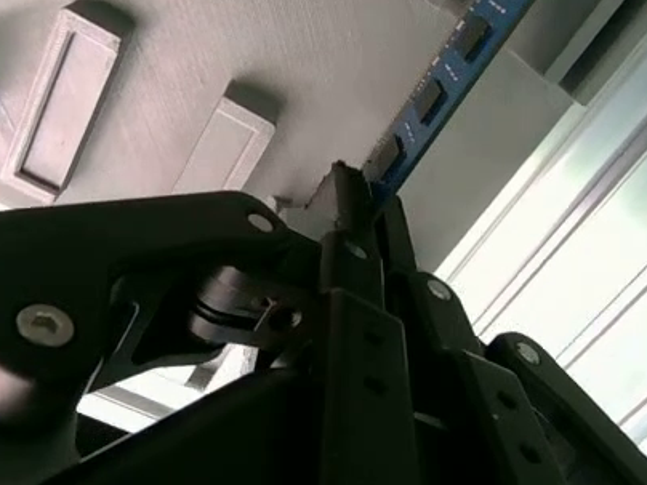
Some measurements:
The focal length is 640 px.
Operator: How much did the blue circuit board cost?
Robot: I can't tell the price of the blue circuit board from a photo.
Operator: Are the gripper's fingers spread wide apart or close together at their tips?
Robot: The gripper's fingers are close together at their tips.
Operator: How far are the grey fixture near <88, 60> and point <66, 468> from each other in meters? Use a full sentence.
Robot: The vector from the grey fixture near <88, 60> to point <66, 468> has a length of 0.129m.
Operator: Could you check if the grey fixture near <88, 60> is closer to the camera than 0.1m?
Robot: no
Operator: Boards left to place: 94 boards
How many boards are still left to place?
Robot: There are 94 boards left to place.
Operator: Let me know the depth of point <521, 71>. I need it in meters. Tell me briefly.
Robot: The scene depth at point <521, 71> is 0.181m.
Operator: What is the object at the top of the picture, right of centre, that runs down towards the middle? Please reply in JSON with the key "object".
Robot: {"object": "blue circuit board with black chips"}
